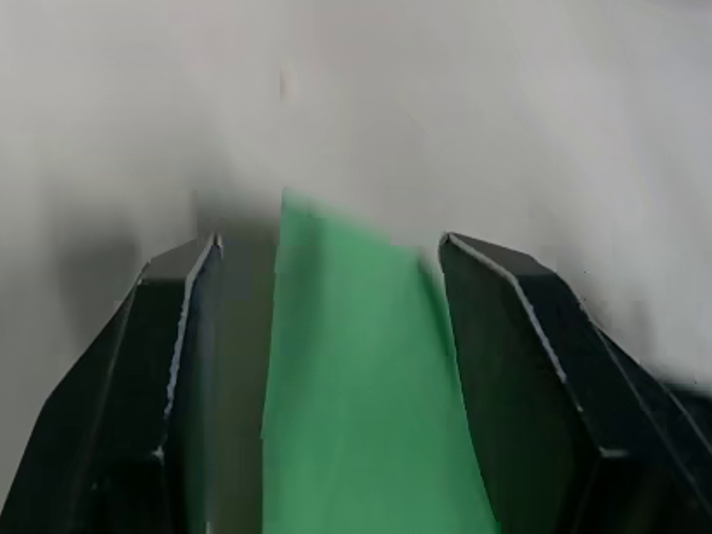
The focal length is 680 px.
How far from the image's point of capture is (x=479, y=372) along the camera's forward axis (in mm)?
87

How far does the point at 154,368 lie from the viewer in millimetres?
65

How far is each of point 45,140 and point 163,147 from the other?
0.97 inches

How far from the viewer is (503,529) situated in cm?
7.9

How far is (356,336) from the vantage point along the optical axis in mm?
138

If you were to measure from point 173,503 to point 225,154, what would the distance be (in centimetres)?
9.7

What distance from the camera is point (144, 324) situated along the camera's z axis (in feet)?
0.229

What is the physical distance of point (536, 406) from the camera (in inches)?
2.84

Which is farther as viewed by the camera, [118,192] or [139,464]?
[118,192]

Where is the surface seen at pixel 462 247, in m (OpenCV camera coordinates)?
(0.015, -0.003, 0.098)

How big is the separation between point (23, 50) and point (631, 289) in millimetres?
212

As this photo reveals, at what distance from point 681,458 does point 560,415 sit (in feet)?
0.034

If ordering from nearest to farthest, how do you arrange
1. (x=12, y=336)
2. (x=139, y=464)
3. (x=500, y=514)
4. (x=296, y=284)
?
(x=139, y=464) → (x=500, y=514) → (x=12, y=336) → (x=296, y=284)

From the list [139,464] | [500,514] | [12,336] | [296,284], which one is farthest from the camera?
[296,284]

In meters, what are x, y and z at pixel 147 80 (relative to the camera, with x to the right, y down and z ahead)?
(-0.045, -0.041, 0.142)

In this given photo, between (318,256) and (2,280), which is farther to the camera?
(318,256)

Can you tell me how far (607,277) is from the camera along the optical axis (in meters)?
0.244

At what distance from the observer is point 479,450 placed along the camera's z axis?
8.7 cm

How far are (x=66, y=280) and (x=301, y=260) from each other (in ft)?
0.153

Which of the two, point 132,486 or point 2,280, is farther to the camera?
point 2,280

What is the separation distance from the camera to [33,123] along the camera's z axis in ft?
0.396

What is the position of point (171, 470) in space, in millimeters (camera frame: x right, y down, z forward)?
(-17, 19, 62)

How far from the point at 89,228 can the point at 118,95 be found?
3.3cm
